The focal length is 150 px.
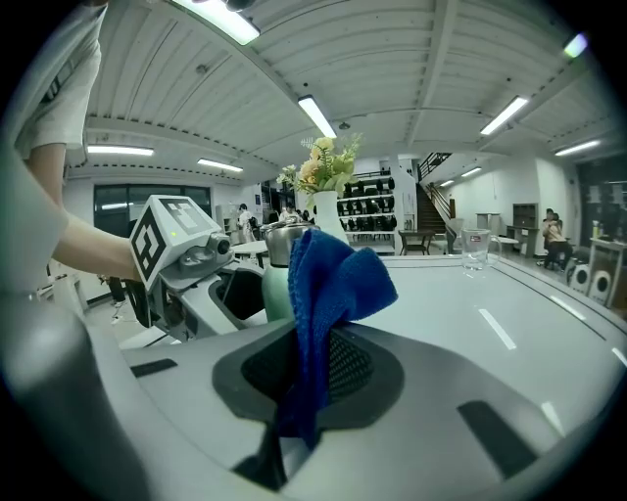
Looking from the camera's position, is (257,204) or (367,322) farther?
(257,204)

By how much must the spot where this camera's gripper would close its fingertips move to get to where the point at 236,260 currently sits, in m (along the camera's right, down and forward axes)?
(-0.101, -0.035, 0.083)

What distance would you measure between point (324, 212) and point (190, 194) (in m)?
5.218

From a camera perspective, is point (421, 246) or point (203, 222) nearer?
point (203, 222)

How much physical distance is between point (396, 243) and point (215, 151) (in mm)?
4519

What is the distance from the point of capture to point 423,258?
406mm

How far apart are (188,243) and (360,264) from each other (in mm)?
149

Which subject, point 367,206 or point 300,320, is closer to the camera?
point 300,320

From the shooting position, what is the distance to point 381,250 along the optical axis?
10.793 ft

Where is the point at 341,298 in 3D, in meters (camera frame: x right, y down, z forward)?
(0.017, 0.032, 0.089)

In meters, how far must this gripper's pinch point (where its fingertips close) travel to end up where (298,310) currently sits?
0.022

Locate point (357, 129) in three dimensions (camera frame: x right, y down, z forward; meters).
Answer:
(0.869, -2.426, 2.483)

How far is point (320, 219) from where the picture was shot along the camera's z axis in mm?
339

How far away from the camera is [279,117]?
2.035 m

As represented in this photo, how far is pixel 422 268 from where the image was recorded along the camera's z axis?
0.335 m

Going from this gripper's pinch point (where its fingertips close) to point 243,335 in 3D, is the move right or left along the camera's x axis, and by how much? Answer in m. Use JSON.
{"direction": "left", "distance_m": 0.032}

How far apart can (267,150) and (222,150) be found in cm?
106.0

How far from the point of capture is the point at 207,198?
3.944m

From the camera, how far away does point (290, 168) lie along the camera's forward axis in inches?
12.21

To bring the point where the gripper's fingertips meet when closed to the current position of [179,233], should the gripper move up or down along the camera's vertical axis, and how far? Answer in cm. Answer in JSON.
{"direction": "up", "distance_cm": 6.6}

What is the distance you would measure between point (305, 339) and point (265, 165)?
462.6 cm

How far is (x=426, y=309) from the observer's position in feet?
0.600

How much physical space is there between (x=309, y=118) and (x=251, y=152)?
1.764 meters

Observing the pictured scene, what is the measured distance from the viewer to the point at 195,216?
0.452 ft

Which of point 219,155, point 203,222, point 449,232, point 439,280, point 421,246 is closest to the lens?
point 203,222

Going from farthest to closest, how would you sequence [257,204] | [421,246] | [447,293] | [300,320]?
[257,204] > [421,246] > [447,293] > [300,320]

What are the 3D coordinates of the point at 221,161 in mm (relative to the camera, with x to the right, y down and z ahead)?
(-2265, -2098, 2949)
